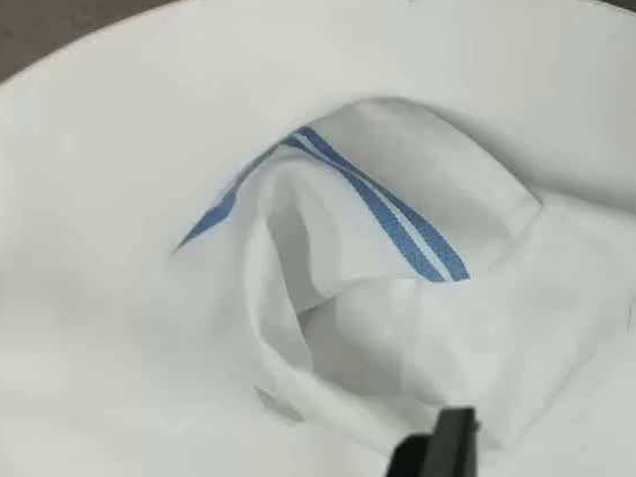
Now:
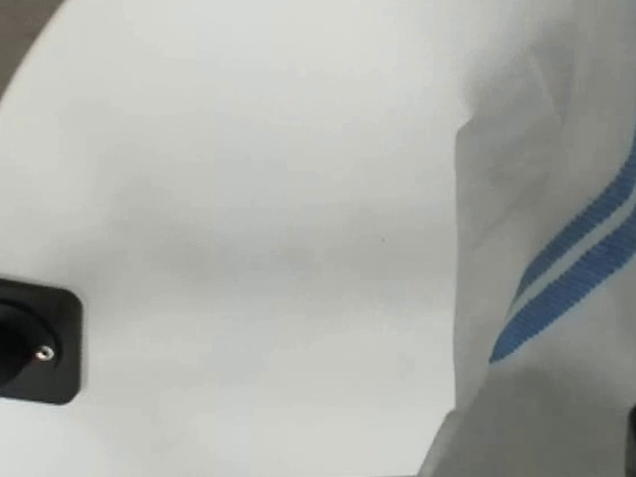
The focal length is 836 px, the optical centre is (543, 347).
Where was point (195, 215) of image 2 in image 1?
[88, 264]
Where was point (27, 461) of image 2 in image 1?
out of view
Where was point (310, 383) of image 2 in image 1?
[140, 444]
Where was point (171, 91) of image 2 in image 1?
[105, 157]
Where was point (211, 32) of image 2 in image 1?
[157, 122]
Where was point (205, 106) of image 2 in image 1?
[130, 178]
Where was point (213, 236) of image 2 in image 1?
[98, 287]
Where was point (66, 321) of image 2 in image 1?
out of view
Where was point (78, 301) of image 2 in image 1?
out of view
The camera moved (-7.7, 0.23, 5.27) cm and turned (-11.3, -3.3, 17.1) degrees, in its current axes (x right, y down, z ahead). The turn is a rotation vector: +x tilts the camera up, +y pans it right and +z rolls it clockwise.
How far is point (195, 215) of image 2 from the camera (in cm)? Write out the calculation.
Match in image 1: (88, 264)
Lens distortion: small
Without the rotation = (88, 264) rotated by (11.3, 3.3, -17.1) degrees = (110, 232)
Disparity in x = 110 - 195 = -85 px
Pixels from centre = 110 - 543 = -433 px
Depth = (focal length * move right - pixels from centre * move ahead) / disparity = (836 * (-7.7) - (-433) * 5.27) / (-85) = (-6437.2 - (-2281.91)) / (-85) = -4155.29 / (-85) = 48.9 cm
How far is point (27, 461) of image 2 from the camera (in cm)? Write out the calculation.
Match in image 1: out of view, so can't triangulate
Depth by eye: about 54.8 cm
